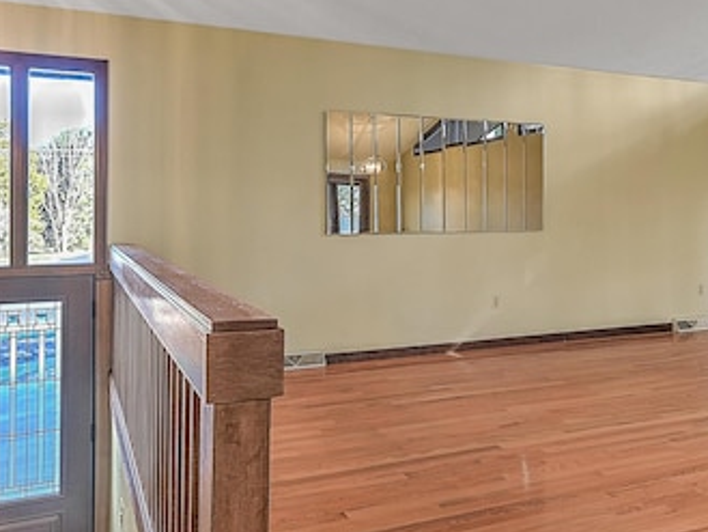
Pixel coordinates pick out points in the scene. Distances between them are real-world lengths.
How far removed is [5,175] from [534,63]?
14.3 feet

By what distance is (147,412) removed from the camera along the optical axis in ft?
8.00

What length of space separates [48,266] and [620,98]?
518cm

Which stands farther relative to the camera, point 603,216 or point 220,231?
point 603,216

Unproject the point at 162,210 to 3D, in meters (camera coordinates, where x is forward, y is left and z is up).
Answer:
(4.40, 1.33, 0.40)

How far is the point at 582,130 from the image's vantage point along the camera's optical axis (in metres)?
5.93

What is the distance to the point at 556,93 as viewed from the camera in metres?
5.78

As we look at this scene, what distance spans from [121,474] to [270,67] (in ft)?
9.62

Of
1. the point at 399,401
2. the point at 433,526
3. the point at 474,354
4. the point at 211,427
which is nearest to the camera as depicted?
the point at 211,427

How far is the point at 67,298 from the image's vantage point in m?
4.21

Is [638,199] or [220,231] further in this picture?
[638,199]

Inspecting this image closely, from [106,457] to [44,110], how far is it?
91.7 inches

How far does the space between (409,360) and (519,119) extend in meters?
2.33

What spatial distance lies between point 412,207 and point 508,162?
1.06 m

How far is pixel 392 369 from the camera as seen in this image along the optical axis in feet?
16.1

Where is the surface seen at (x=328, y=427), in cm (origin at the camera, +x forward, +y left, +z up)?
(360, 15, -87)

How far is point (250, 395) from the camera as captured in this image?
1.24m

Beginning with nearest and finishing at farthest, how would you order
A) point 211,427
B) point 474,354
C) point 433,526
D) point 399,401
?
point 211,427 → point 433,526 → point 399,401 → point 474,354

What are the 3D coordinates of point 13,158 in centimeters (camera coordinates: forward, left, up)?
(406, 221, 71)

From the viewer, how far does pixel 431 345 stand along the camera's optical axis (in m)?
5.40

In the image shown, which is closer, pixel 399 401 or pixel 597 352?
pixel 399 401

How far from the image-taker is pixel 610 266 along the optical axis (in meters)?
6.16

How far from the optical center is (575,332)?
19.8 feet
